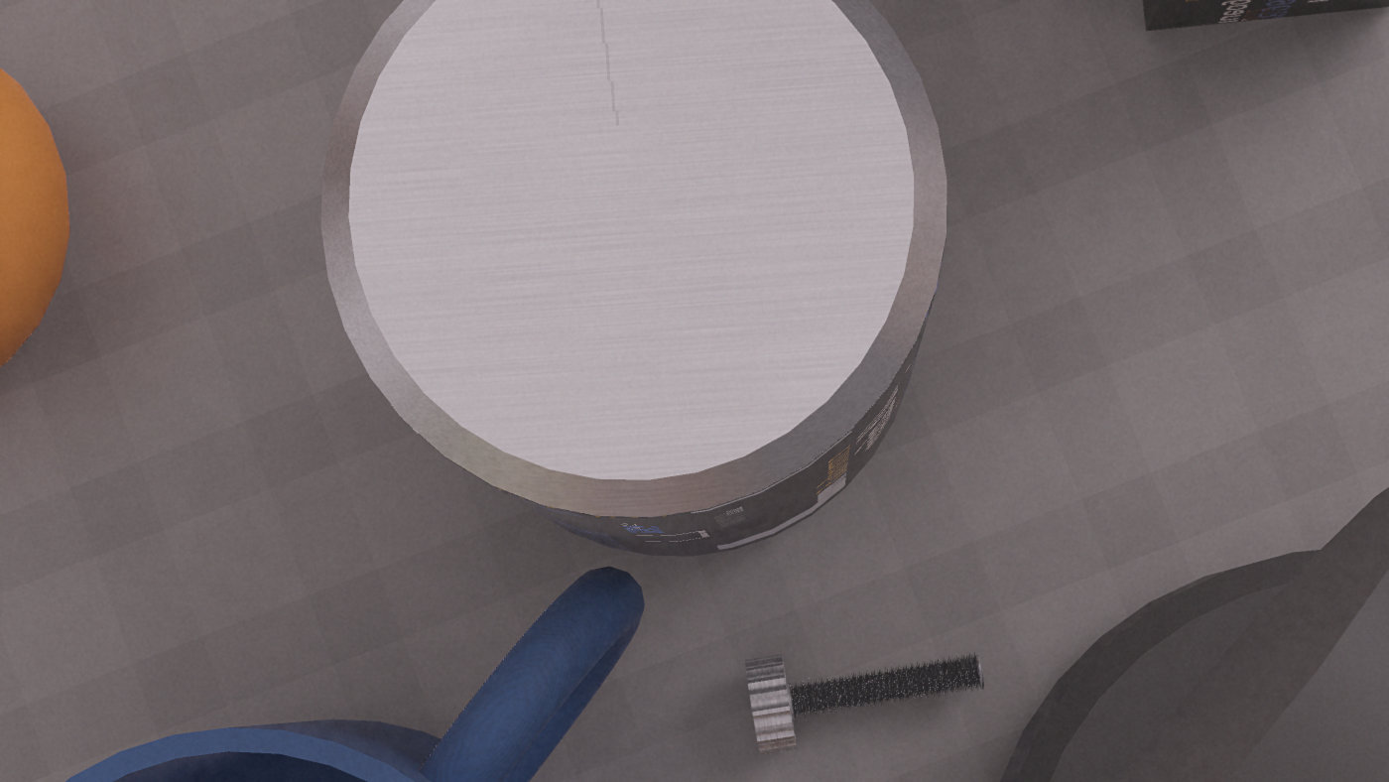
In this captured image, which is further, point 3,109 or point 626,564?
point 626,564

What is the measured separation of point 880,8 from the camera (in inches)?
17.09

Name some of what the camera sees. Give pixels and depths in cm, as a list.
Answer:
- bolt [790, 702]: 41.4 cm

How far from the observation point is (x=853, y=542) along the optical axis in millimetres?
426

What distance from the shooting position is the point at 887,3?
1.425 ft

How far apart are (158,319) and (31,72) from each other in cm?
4.5

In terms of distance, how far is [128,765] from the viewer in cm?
35.1

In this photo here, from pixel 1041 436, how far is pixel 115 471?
0.14 meters

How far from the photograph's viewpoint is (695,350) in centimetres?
31.9

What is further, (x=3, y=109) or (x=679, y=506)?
(x=3, y=109)

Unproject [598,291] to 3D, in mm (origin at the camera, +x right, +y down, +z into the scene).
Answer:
(-11, -12, 320)

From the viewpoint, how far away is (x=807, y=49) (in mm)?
322

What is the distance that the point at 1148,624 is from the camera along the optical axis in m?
0.39

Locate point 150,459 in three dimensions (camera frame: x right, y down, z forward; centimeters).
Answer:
(-8.5, 1.1, 43.2)

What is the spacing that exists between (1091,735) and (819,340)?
0.315 ft

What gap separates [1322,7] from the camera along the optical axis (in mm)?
426

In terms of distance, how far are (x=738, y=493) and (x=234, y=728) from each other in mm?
77

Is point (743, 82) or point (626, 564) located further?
point (626, 564)
